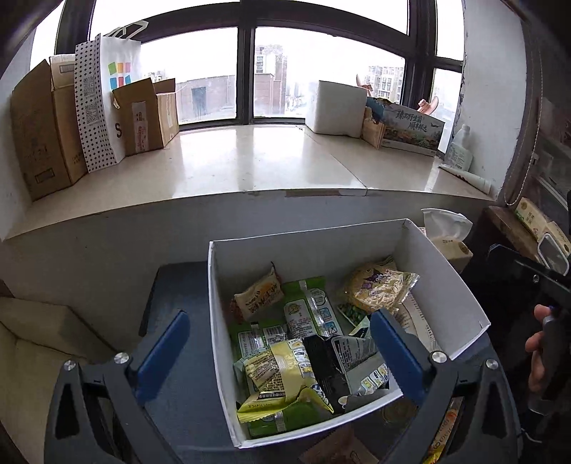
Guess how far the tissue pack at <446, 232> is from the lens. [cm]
31.8 centimeters
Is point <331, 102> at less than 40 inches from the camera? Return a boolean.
true
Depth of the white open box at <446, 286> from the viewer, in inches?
9.1 inches
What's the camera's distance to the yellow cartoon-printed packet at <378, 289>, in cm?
27.0 centimeters
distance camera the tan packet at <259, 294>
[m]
0.261 meters
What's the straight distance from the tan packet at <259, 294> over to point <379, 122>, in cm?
58.7 centimeters
